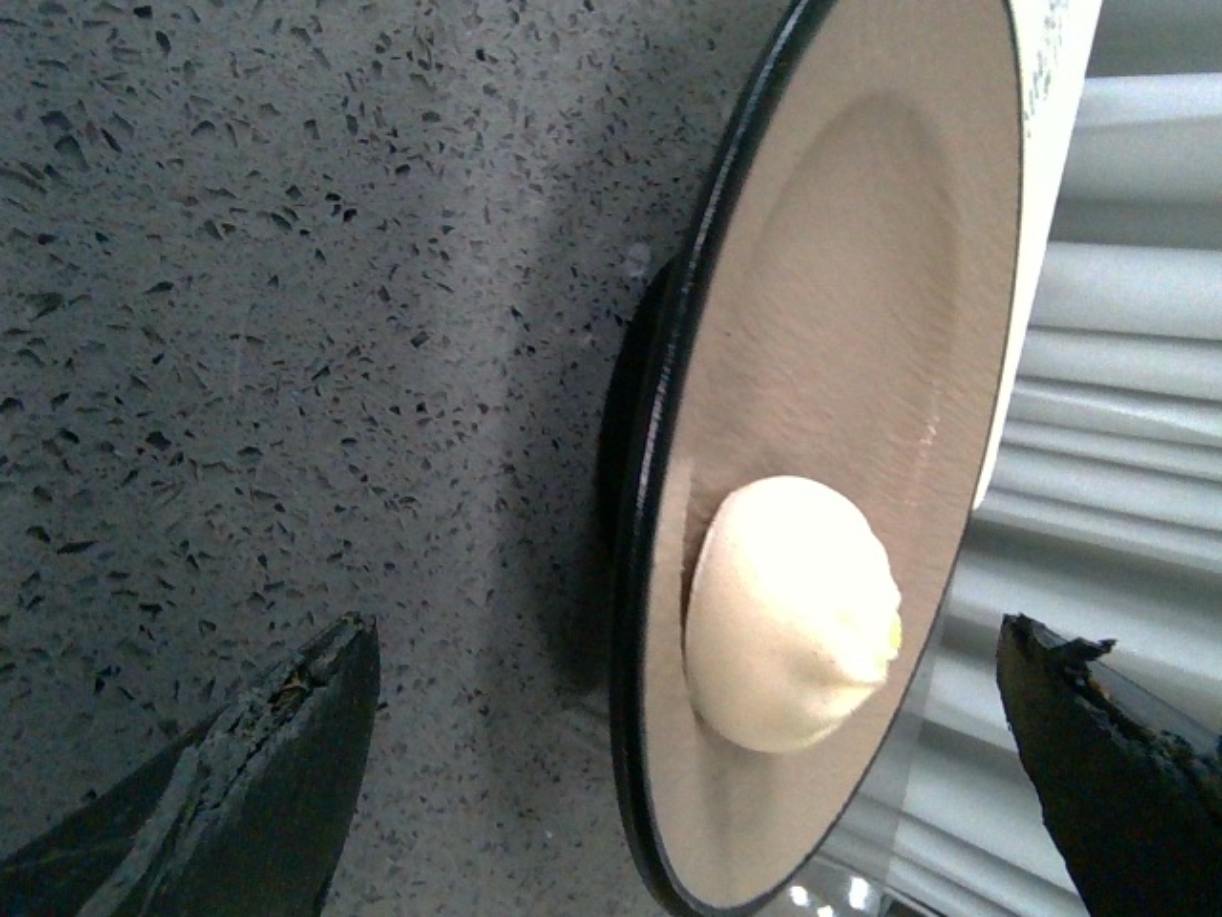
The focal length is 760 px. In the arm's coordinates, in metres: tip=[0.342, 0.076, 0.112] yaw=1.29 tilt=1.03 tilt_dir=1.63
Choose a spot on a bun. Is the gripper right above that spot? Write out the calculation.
Bun: at (795, 612)
Going straight down, the gripper lands at: (643, 630)
Error right in the image ≈ 0.046 m
Error up in the image ≈ -0.013 m (as if seen from straight overhead; perspective puts the point's pixel above the landing spot)
Image right, in the arm's axes = (cos(yaw), sin(yaw)) = (cos(1.29), sin(1.29)) = (0.277, 0.961)
Image up, in the arm's axes = (-sin(yaw), cos(yaw)) = (-0.961, 0.277)
Move = error right × image right + error up × image up = 0.046 × (0.277, 0.961) + (-0.013) × (-0.961, 0.277) = (0.025, 0.041) m
Goal = tip + move = (0.342, 0.076) + (0.025, 0.041) = (0.367, 0.117) m
Distance to move = √(0.025² + 0.041²) = 0.048 m
Lined up (within 0.02 m)? 0.048 ≥ 0.02, so no
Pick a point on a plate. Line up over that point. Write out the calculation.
Plate: at (841, 289)
Going straight down, the gripper lands at: (643, 630)
Error right in the image ≈ 0.128 m
Error up in the image ≈ 0.046 m
Image right, in the arm's axes = (cos(yaw), sin(yaw)) = (cos(1.29), sin(1.29)) = (0.277, 0.961)
Image up, in the arm's axes = (-sin(yaw), cos(yaw)) = (-0.961, 0.277)
Move = error right × image right + error up × image up = 0.128 × (0.277, 0.961) + 0.046 × (-0.961, 0.277) = (-0.009, 0.136) m
Goal = tip + move = (0.342, 0.076) + (-0.009, 0.136) = (0.333, 0.212) m
Distance to move = √((-0.009)² + 0.136²) = 0.136 m
Already lined up (within 0.02 m)? 0.136 ≥ 0.02, so no
